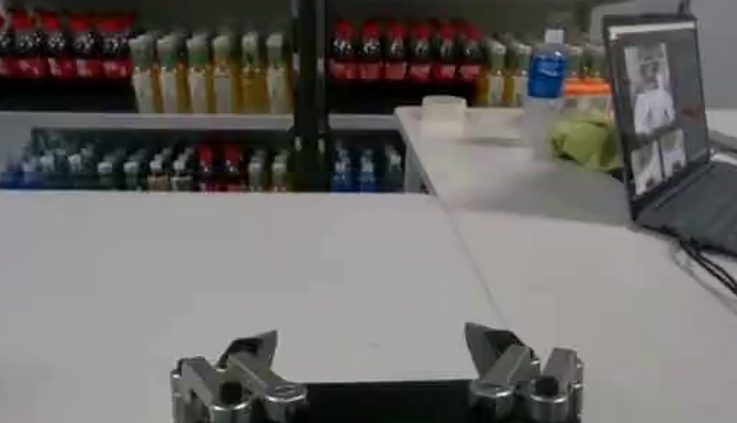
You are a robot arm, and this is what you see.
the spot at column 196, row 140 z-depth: 1582 mm.
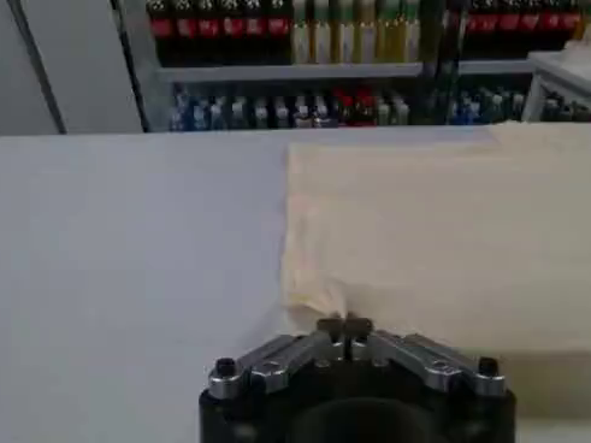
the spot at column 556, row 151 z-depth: 555 mm.
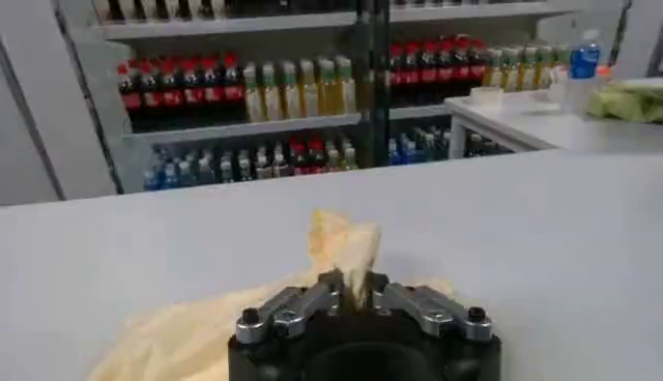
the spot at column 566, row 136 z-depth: 771 mm.
